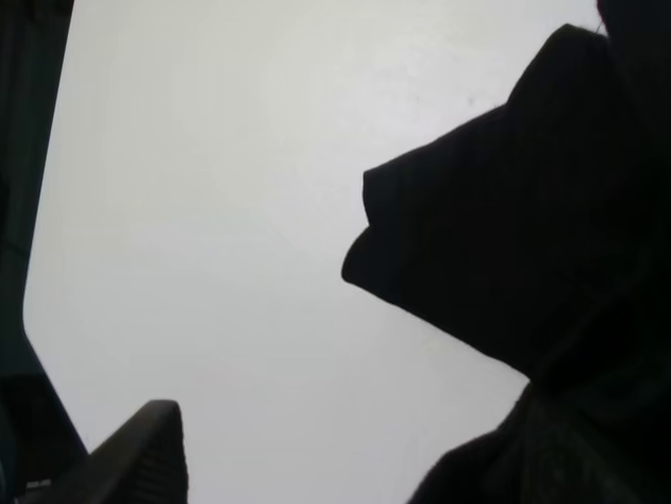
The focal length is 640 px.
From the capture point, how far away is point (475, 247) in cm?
20.4

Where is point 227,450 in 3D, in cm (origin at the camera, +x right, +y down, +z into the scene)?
(-5.4, 9.8, 31.8)

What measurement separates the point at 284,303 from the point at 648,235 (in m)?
0.159

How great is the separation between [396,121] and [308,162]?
2.06 inches

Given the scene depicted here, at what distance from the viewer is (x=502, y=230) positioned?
0.649ft

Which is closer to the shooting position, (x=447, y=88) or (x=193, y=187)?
(x=447, y=88)

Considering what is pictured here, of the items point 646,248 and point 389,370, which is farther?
point 389,370

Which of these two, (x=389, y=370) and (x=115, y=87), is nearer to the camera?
(x=389, y=370)

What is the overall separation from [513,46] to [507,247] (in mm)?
61

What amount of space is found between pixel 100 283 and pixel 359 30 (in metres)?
0.274

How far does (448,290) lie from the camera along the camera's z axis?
210 millimetres

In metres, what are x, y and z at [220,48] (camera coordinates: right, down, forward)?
(-0.059, -0.105, 0.332)

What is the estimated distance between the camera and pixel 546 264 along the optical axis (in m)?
0.188

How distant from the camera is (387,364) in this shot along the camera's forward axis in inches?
9.28

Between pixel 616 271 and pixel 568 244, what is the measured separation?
15 mm

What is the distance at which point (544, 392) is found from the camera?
18.5cm

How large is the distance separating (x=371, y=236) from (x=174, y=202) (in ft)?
0.559

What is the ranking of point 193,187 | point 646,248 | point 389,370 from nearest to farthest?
point 646,248 < point 389,370 < point 193,187

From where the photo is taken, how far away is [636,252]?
0.170 meters

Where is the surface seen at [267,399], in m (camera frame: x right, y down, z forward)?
(-0.031, 0.068, 0.294)

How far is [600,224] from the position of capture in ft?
0.581

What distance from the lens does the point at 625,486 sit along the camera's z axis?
86mm

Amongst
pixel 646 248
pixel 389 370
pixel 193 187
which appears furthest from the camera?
pixel 193 187
